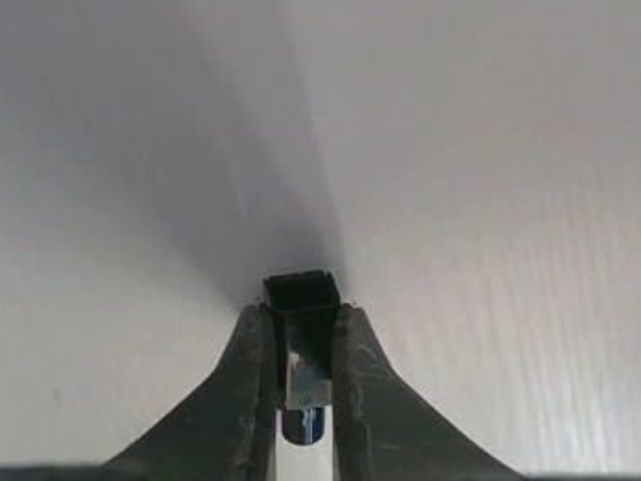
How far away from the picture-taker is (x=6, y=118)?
0.415ft

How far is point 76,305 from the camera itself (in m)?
0.146

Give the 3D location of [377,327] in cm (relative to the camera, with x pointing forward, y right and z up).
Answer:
(15.7, 1.1, -1.7)

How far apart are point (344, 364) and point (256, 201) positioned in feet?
0.134

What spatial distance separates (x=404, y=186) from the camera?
14.2 centimetres

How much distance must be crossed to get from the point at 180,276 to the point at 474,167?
5.7cm

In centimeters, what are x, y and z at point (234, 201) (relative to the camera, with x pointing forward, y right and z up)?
(13.9, -1.5, 0.7)

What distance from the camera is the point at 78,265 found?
14.2 centimetres

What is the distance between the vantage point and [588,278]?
158 millimetres

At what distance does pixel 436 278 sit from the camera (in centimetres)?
15.3

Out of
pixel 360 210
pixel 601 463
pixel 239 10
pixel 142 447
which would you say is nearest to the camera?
pixel 142 447

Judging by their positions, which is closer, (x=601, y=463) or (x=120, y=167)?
(x=120, y=167)

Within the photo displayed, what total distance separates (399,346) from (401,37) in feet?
0.208

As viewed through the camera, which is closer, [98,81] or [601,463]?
[98,81]

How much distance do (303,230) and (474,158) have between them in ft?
0.109

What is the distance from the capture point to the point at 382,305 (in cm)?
15.5

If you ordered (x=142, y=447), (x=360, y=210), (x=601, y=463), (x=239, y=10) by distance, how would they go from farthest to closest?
(x=601, y=463), (x=360, y=210), (x=239, y=10), (x=142, y=447)

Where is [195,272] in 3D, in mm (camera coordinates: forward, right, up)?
(145, -23, -6)

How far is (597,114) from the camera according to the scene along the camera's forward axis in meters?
0.140

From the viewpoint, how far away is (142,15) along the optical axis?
0.398 ft

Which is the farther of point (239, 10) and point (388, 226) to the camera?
point (388, 226)

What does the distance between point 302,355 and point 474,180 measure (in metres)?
0.045
